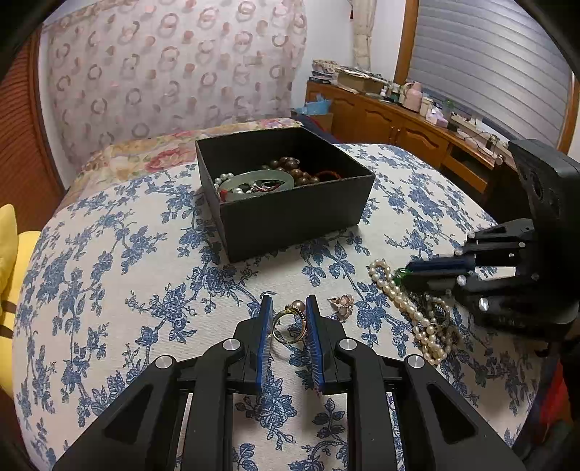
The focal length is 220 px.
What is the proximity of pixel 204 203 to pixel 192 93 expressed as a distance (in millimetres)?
1880

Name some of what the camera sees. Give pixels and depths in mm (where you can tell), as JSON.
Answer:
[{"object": "blue-and-white floral cloth", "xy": [109, 290], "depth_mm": 134}, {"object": "small pink flower-shaped brooch", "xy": [343, 303], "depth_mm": 141}, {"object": "white pearl necklace", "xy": [402, 308]}, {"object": "brownish pearl", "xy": [286, 322], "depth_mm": 139}, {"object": "pale green jade bangle", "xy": [252, 178]}, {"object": "open black cardboard box", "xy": [290, 214], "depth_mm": 157}]

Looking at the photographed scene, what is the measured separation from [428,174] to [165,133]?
2.001 meters

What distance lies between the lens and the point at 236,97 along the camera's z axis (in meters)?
1.631

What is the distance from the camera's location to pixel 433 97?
3.947 ft

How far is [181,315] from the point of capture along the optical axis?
13.3 cm

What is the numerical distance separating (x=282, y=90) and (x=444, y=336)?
2.238 metres

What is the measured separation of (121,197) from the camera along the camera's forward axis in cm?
21.8

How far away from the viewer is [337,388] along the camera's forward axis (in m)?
0.066

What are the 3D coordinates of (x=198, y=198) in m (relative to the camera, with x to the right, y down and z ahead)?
(-0.097, -0.051, 0.221)

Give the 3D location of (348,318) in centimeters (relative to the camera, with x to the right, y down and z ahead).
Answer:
(4.0, 4.9, 14.4)

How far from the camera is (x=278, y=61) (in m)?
1.495

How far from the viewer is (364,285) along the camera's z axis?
0.540ft

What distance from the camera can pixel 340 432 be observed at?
0.091 meters

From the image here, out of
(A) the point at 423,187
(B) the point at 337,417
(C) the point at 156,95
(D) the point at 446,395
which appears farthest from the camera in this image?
(C) the point at 156,95

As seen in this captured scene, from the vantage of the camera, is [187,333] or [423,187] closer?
[187,333]

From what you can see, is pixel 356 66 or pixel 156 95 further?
pixel 356 66

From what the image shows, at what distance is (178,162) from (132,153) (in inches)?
14.33
